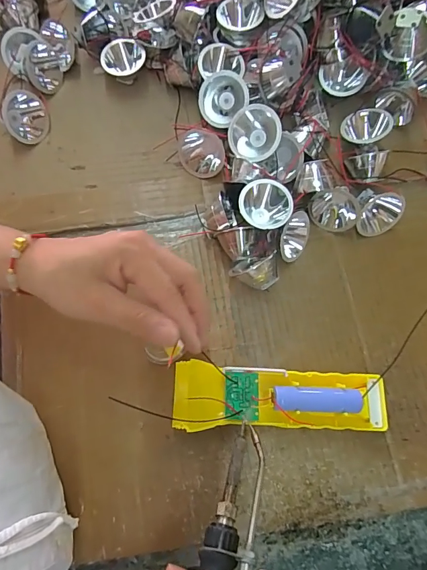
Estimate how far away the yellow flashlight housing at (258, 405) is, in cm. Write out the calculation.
Edge pixels: (172, 397), (385, 397)
Actual size ≈ 16.2 cm
Size in the image = 385 − 172 = 213 px
Focal length ≈ 380 px
Distance from the camera = focal length × actual size / size in the image = 380 × 16.2 / 213 = 28.9 cm
